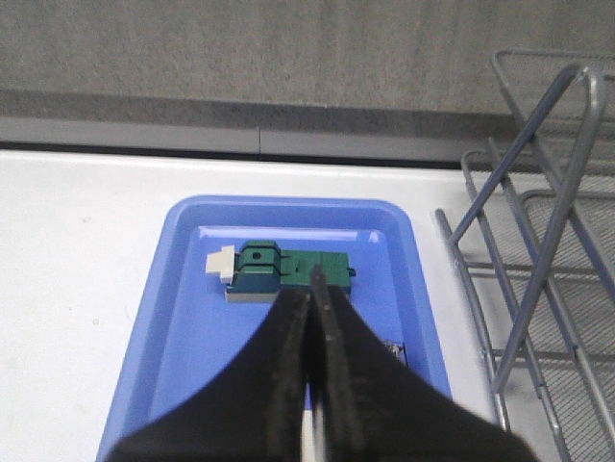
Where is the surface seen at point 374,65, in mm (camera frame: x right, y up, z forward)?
(86, 187, 618)

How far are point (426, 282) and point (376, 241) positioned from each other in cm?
8.7

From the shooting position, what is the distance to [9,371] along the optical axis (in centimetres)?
40.5

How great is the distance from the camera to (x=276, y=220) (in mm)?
524

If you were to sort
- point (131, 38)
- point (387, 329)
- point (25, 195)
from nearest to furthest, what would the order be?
point (387, 329) < point (25, 195) < point (131, 38)

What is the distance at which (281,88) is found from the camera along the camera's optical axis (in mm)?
578

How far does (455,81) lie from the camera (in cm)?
61.3

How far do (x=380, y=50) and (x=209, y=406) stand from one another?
59.4 centimetres

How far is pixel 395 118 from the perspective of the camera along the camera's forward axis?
56.8 cm

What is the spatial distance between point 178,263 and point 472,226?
1.075 feet

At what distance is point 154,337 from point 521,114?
1.172 feet

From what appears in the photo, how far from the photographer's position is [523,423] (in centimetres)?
39.6

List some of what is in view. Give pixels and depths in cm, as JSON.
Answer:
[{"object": "blue tray", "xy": [174, 319], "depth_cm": 44.4}]

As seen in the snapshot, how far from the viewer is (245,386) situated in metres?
0.07

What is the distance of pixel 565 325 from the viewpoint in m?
0.30

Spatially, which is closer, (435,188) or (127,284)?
(127,284)

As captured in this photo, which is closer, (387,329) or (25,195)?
(387,329)

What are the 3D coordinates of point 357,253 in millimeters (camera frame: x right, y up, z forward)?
(54, -48, 509)
